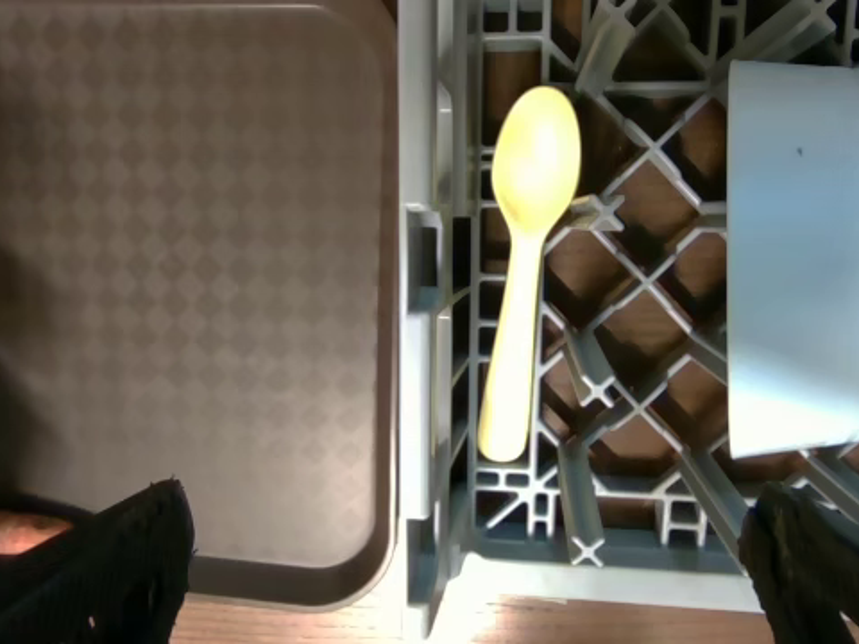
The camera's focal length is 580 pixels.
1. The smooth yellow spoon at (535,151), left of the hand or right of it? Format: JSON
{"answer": "right"}
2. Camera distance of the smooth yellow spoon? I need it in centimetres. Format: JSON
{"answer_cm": 21.2}
